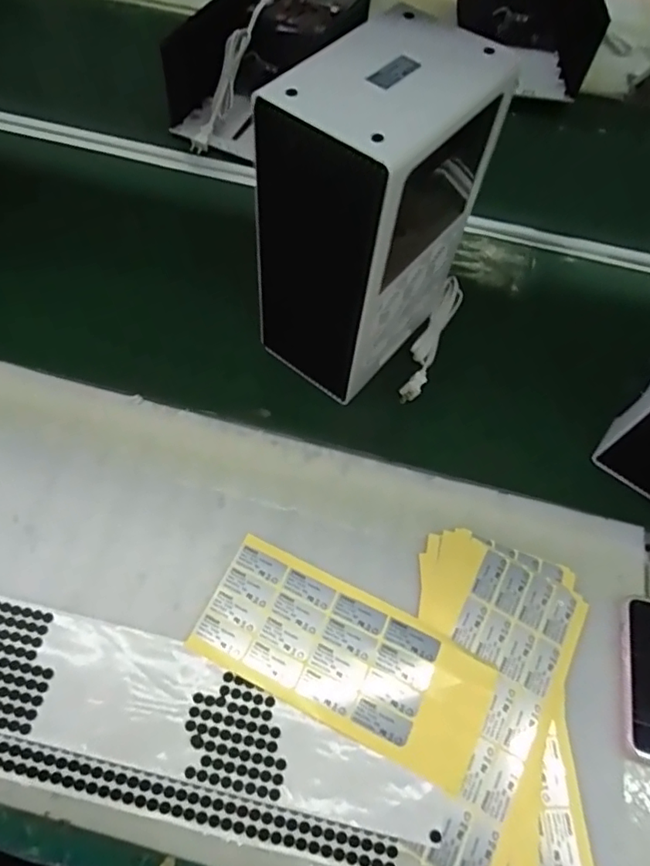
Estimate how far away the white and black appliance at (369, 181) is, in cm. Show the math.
Edge pixels: (420, 12), (293, 370)
True size: about 40.6 cm
Apparent size = sqrt((420 - 293)^2 + (370 - 12)^2) = 380 px
Focal length: about 570 px
Distance from the camera = focal length * true size / apparent size = 570 * 40.6 / 380 = 60.9 cm
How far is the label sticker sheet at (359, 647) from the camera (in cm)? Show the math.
Edge pixels: (215, 589), (479, 733)
True size: about 29.0 cm
Apparent size = sqrt((479 - 215)^2 + (733 - 589)^2) = 301 px
Distance from the camera = focal length * true size / apparent size = 570 * 29.0 / 301 = 54.9 cm
